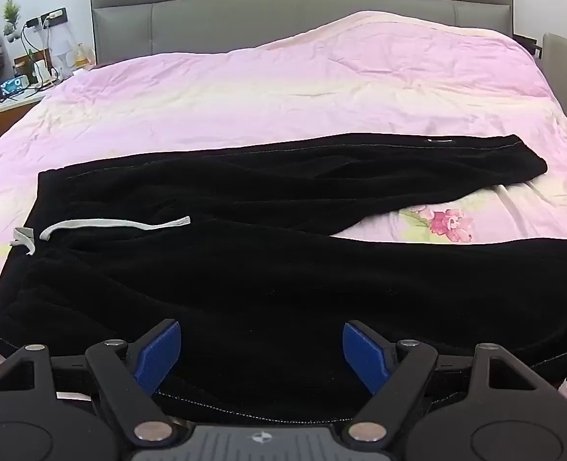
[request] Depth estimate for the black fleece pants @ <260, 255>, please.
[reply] 15.7 inches.
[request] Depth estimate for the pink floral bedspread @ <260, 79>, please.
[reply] 37.3 inches.
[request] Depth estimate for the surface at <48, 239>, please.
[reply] 16.9 inches.
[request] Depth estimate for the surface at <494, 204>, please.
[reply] 20.6 inches.
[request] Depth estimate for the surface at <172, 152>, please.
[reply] 24.3 inches.
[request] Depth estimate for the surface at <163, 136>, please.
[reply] 27.9 inches.
